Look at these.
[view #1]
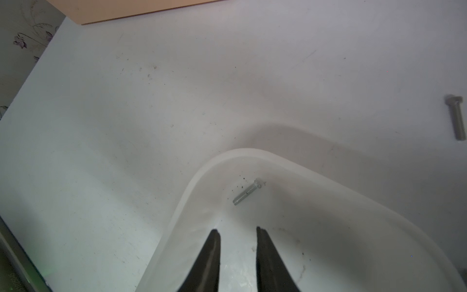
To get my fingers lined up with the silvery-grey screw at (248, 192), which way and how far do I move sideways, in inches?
right: 0.6
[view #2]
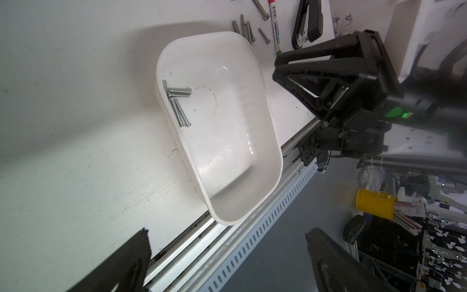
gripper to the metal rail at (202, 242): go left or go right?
left
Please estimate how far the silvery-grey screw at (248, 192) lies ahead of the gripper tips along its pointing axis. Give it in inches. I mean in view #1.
2.7
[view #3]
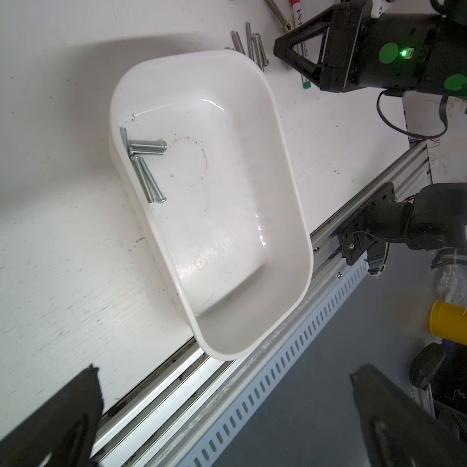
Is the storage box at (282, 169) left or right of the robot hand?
right
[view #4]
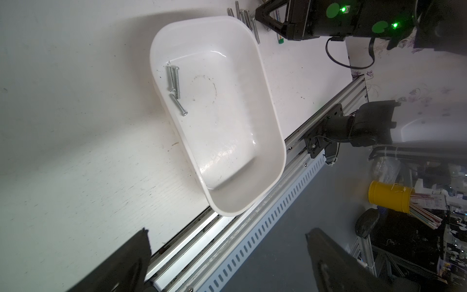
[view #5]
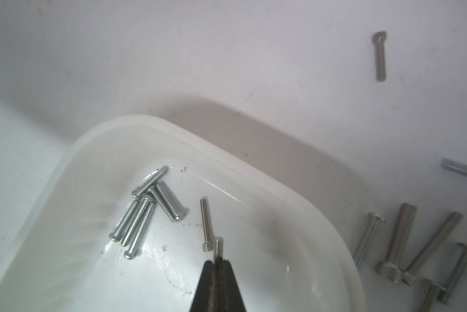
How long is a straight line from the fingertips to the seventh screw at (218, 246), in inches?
1.8
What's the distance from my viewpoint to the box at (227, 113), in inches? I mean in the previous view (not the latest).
11.5
